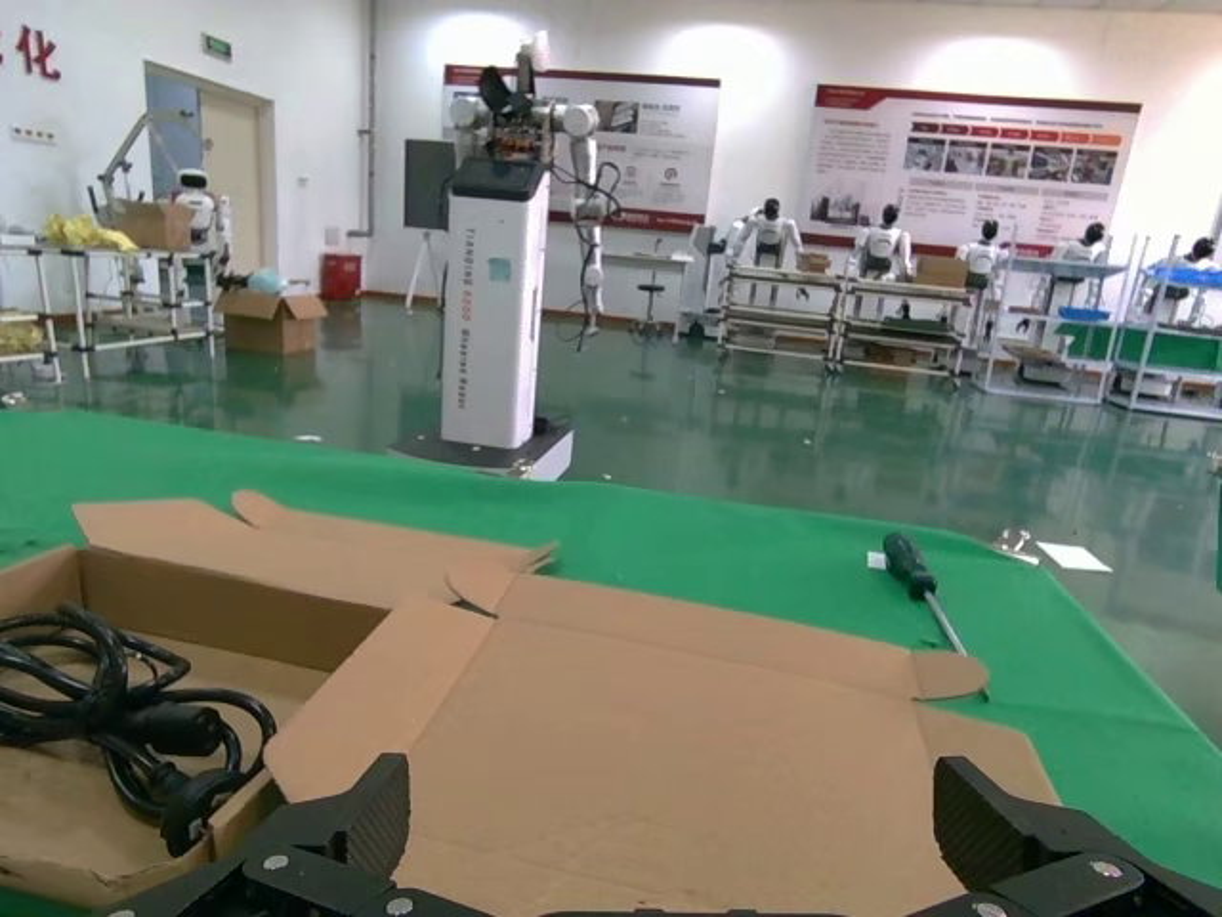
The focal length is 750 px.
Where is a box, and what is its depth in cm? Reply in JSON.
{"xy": [264, 323], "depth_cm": 506.1}
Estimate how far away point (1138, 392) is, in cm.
545.2
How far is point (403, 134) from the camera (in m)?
6.713
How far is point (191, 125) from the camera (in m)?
5.445
